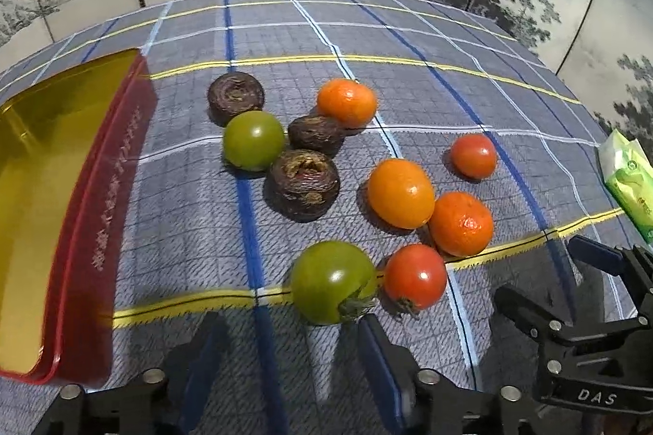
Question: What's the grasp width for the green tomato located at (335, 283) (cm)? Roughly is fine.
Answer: Close to 4cm.

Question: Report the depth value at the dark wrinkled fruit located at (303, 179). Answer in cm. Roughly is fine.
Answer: 14cm, roughly.

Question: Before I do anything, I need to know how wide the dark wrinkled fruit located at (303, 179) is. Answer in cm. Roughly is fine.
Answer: 4cm, roughly.

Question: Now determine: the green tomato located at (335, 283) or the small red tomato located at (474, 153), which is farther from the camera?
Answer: Looks like the small red tomato.

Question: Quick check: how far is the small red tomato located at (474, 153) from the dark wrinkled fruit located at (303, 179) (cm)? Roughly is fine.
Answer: Approximately 12cm.

